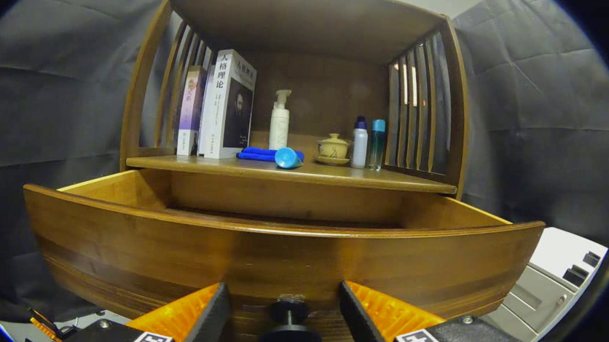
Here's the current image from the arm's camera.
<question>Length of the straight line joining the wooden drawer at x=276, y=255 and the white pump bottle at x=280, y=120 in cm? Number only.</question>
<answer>45.2</answer>
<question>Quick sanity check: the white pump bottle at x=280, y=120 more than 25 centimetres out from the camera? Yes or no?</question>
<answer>Yes</answer>
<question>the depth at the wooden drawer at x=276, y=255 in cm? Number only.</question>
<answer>13.2</answer>
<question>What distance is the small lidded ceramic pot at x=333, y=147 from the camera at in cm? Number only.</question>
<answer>53.3</answer>
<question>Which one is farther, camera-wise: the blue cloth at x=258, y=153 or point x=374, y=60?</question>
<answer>point x=374, y=60</answer>
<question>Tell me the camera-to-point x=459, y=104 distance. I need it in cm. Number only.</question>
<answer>31.7</answer>
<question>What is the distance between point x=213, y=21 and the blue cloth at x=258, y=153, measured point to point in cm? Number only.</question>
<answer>38.6</answer>
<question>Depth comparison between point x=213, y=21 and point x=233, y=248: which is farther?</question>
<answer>point x=213, y=21</answer>
